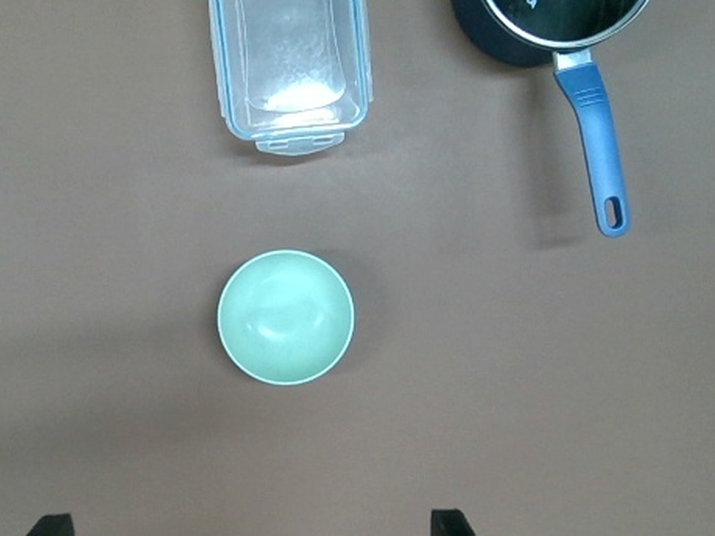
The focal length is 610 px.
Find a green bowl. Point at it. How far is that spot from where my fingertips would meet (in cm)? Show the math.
Where the fingertips would meet: at (253, 522), depth ≈ 16.4 cm
Green bowl: at (284, 309), depth ≈ 63.4 cm
Forward = object depth − fingertip depth = 63.4 − 16.4 = 47.0 cm
Right of the fingertips ≈ 0.1 cm
Down from the fingertips ≈ -5.3 cm
Straight-line distance = √(forward² + right² + down²) = √(47.0² + 0.1² + (-5.3)²) = 47.3 cm
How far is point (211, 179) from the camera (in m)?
0.621
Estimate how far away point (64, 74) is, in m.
0.602
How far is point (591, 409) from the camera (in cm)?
66.7
